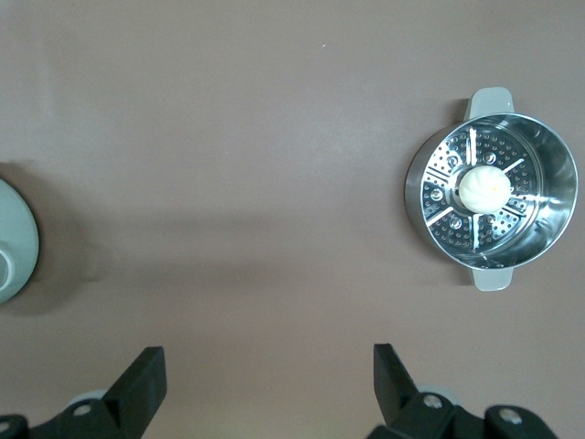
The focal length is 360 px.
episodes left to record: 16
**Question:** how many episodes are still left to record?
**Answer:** 16 episodes

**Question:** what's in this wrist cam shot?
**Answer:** A plain beige-grey surface with a round metal strainer-like pot on the right, part of a pale green rounded object at the left edge, and two black gripper fingers at the bottom.

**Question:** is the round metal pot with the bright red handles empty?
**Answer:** Its handles are pale grey-green, not red, and there's a white round thing in it.

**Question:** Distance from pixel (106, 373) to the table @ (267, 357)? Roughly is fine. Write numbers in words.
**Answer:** Two hundred ninety-six millimetres

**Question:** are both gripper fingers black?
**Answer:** Yes, both are black.

